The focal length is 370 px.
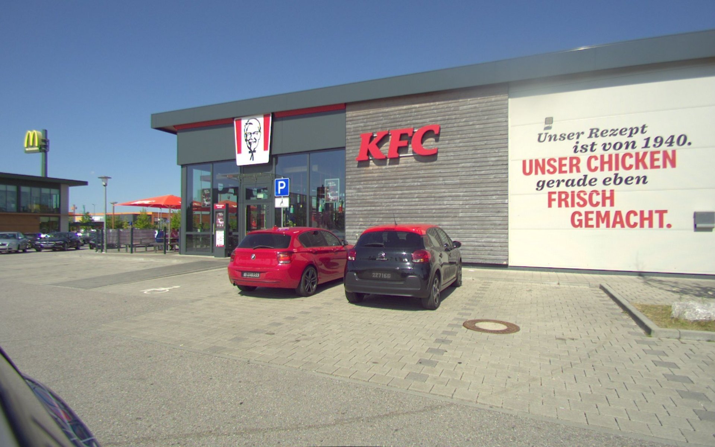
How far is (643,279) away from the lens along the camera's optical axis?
8928mm

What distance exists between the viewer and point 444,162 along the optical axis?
11.8 meters

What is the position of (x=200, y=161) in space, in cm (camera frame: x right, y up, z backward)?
(-678, 265, -1658)

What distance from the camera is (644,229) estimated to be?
9.65m

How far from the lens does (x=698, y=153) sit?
30.1 ft

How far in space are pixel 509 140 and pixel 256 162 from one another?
940cm

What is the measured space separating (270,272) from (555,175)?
838 centimetres

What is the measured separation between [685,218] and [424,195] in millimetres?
6633

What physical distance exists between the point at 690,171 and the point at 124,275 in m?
15.7

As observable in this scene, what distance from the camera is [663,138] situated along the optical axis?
9381 mm

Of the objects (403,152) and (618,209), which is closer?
(618,209)

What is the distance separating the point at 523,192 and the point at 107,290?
11.3 m

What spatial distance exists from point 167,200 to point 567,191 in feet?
60.9

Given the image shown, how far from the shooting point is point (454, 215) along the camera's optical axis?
1168 cm

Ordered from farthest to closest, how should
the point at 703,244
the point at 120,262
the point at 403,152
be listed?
the point at 120,262 > the point at 403,152 > the point at 703,244

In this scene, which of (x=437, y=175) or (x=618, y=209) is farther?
(x=437, y=175)

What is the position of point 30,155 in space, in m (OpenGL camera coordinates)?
(-61.23, 12.39, -70.69)

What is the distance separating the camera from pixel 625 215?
9.80 m

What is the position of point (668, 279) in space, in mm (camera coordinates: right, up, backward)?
(7472, -1327, -8778)

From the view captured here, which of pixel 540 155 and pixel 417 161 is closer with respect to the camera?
pixel 540 155

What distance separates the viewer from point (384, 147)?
1269 centimetres

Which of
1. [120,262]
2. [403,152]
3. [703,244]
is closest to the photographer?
[703,244]

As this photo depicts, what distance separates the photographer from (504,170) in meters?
11.1
